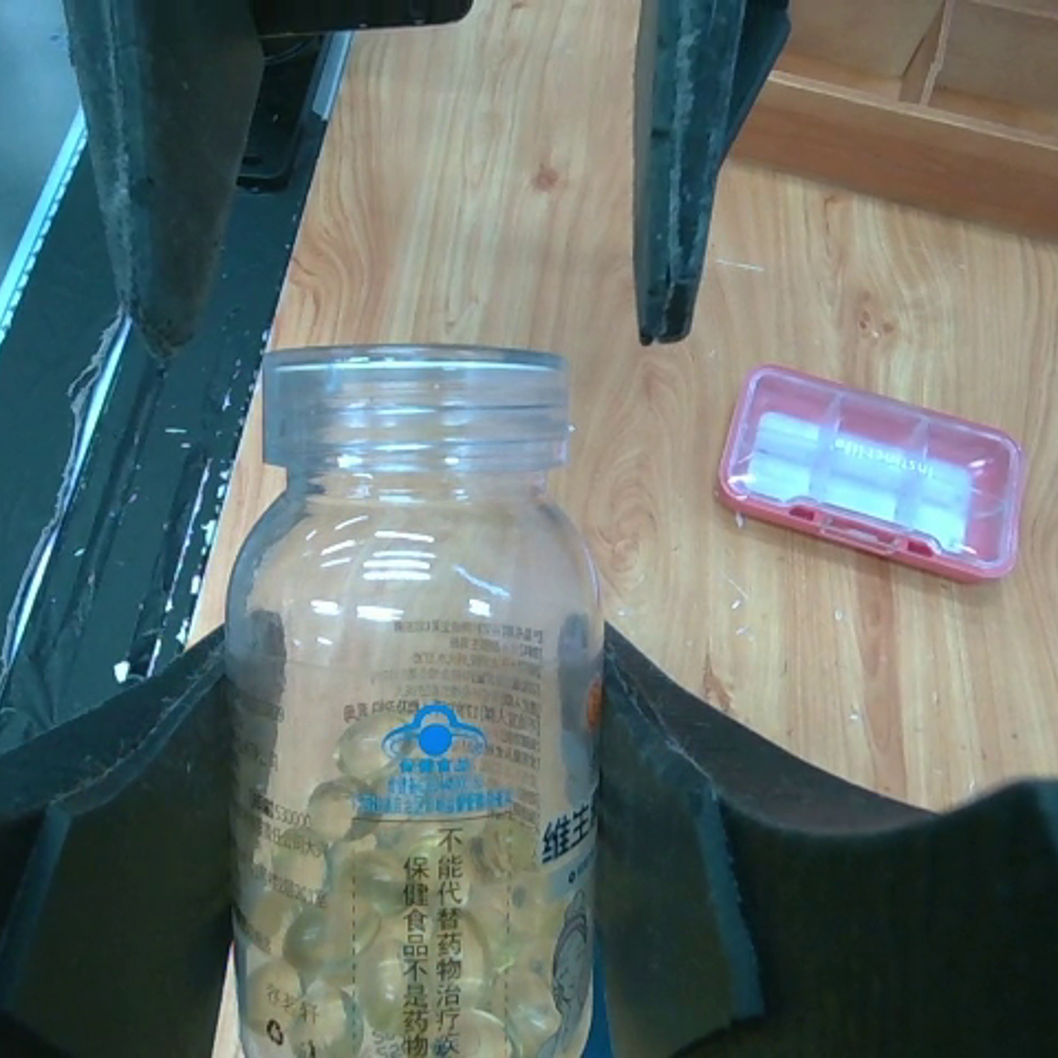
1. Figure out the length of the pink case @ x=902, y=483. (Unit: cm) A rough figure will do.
11 centimetres
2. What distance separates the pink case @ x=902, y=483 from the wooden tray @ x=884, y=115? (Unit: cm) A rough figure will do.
18 centimetres
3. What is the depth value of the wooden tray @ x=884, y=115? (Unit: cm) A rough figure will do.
39 centimetres
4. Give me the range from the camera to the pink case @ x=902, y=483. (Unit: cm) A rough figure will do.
34 centimetres
